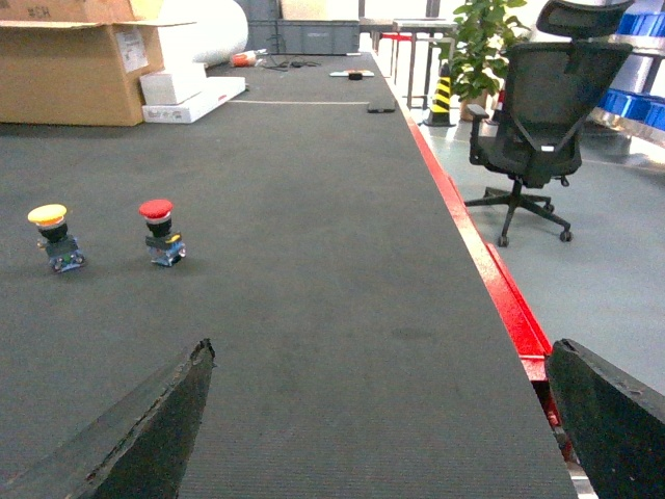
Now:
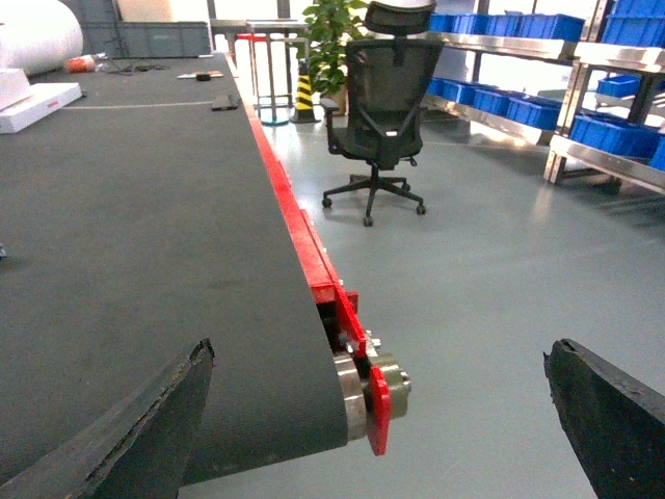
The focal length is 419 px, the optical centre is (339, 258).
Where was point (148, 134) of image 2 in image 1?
[307, 134]
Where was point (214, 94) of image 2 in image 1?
[368, 94]
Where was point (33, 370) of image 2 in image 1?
[213, 408]
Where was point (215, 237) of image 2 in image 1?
[391, 266]
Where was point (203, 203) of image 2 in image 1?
[372, 219]
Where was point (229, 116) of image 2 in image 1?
[386, 120]
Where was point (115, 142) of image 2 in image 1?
[278, 140]
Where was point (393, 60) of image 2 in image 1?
[565, 67]
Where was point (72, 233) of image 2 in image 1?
[243, 238]
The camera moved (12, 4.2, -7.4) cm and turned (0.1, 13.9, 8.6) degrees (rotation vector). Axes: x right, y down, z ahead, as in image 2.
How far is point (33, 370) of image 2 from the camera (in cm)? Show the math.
Same point in image 1: (213, 408)
Lens distortion: small
With the camera's turn undone = (213, 408) rotated by (-0.1, -13.9, -8.6) degrees = (119, 452)
Shift in x = 119 - 33 = 86 px
Pixels from centre = 119 - 339 = -220 px
Depth = (focal length * move right - pixels from centre * move ahead) / shift = (419 * 12 - (-220) * (-7.4)) / 86 = (5028 - 1628) / 86 = 3400 / 86 = 39.5 cm
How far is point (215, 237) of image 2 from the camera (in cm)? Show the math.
Same point in image 1: (391, 266)
Lens distortion: small
With the camera's turn undone = (391, 266) rotated by (-0.1, -13.9, -8.6) degrees = (290, 267)
Shift in x = 290 - 215 = 75 px
Pixels from centre = 290 - 339 = -49 px
Depth = (focal length * move right - pixels from centre * move ahead) / shift = (419 * 12 - (-49) * (-7.4)) / 75 = (5028 - 362.6) / 75 = 4665.4 / 75 = 62.2 cm
